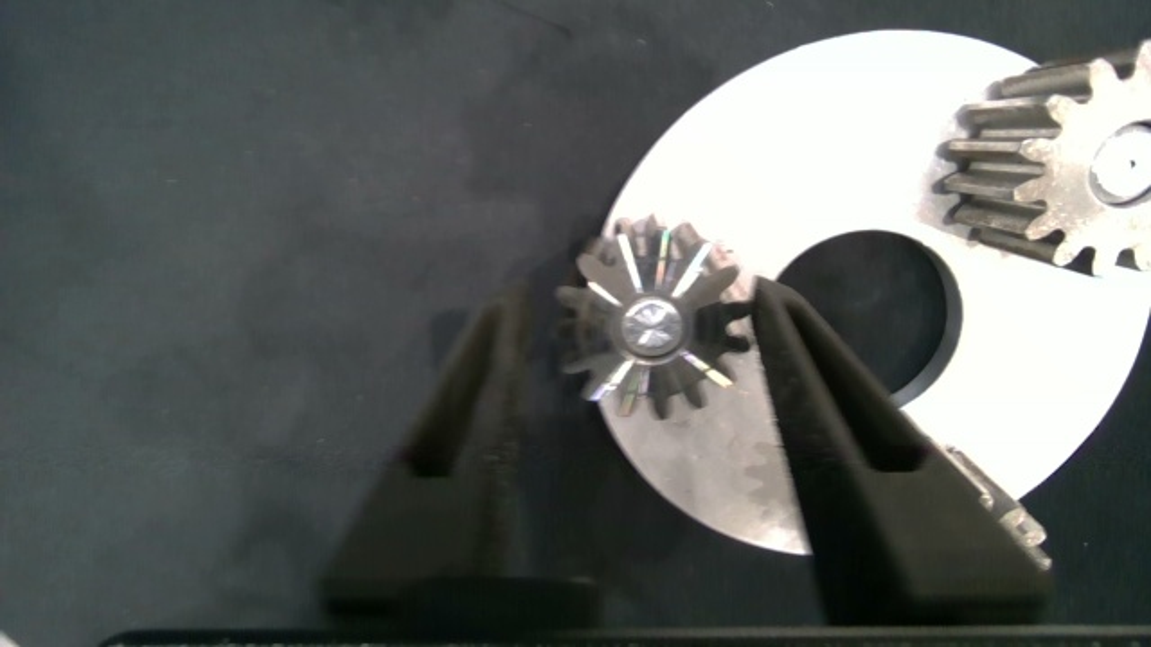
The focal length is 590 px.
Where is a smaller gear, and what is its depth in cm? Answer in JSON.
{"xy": [650, 324], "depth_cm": 12.8}
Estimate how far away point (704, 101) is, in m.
0.136
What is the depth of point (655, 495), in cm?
17.5
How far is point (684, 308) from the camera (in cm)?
12.7
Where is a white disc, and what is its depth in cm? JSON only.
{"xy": [846, 162], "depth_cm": 13.6}
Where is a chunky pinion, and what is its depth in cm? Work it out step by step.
Pixel: (1061, 162)
Edges: (1042, 67), (1042, 259)
Span in pixels = 259 - 67 = 192 px
Physical span: about 3.7 cm
Distance = focal length * physical span / span in pixels = 590 * 3.7 / 192 = 11.4 cm
